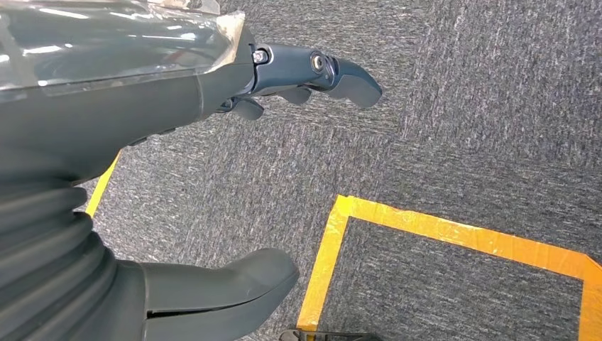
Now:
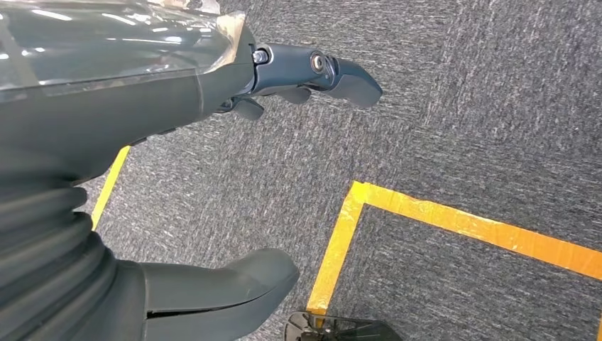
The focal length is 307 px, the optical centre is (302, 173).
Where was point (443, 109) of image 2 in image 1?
[419, 123]
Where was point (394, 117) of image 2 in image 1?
[373, 132]
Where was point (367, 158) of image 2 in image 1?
[349, 172]
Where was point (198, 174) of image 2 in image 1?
[183, 195]
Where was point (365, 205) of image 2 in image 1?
[350, 218]
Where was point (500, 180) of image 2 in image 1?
[477, 187]
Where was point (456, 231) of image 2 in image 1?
[439, 238]
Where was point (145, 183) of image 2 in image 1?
[128, 207]
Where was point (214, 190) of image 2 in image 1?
[199, 211]
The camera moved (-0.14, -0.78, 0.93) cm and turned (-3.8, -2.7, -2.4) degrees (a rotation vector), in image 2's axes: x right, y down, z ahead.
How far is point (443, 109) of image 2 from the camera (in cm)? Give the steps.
In image 1: (419, 123)
Lens distortion: small
Corrected for the turn = (419, 123) rotated by (3.8, 2.7, 2.4) degrees = (440, 106)
Shift in x = 440 − 443 = -3 px, too small to triangulate
Estimated depth ≈ 50.6 cm
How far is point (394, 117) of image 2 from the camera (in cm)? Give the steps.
In image 1: (373, 132)
Lens distortion: small
Corrected for the turn = (373, 132) rotated by (3.8, 2.7, 2.4) degrees = (391, 114)
Shift in x = 391 − 394 = -3 px, too small to triangulate
Estimated depth ≈ 52.7 cm
